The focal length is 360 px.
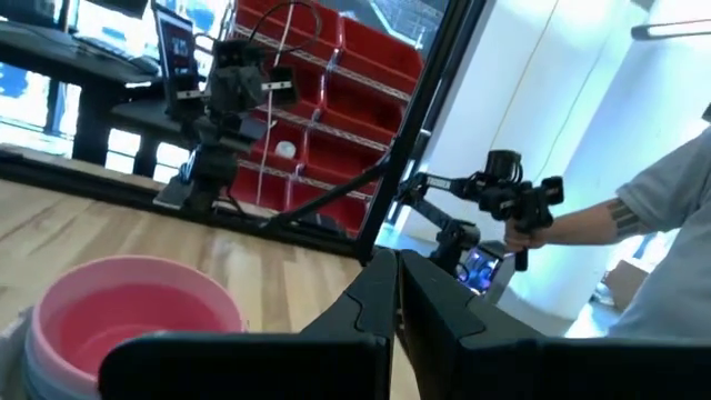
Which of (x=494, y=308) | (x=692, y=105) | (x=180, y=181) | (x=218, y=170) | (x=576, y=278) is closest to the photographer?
(x=494, y=308)

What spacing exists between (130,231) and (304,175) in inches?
65.89

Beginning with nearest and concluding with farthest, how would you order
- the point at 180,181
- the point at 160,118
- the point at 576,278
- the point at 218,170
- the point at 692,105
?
the point at 218,170, the point at 180,181, the point at 160,118, the point at 692,105, the point at 576,278

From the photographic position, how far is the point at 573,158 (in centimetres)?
296.1

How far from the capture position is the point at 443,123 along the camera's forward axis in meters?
2.896

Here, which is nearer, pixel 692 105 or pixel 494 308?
pixel 494 308

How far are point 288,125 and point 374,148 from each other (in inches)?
22.57

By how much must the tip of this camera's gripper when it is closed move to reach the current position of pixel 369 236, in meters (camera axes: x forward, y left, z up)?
(0.743, -0.015, -0.057)

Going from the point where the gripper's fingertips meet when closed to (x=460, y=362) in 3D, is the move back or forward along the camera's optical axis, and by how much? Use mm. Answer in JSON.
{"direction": "back", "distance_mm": 54}

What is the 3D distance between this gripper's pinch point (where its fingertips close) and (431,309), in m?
0.041

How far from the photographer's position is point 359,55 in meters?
2.197

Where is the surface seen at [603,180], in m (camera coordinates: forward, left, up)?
(2.791, -1.919, 0.182)

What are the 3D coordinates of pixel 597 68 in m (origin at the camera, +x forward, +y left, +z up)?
(2.774, -1.858, 1.056)

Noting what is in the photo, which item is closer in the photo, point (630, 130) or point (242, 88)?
point (242, 88)

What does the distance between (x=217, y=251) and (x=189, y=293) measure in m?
0.307

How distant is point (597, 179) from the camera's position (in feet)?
9.263

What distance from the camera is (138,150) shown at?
957 mm

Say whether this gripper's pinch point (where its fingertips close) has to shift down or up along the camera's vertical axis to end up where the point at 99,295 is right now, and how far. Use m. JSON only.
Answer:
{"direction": "down", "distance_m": 0.061}

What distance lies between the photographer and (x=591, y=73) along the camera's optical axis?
278.9 centimetres

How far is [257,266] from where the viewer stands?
2.162ft

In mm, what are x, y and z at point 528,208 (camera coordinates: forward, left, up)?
(763, -361, -10)

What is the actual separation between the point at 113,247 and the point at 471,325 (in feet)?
2.078

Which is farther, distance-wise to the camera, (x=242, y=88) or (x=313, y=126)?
(x=313, y=126)

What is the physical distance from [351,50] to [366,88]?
0.237 m

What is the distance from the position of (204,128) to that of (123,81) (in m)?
0.450

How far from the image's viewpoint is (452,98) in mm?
2829

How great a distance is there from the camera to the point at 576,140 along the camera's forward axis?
2.949 meters
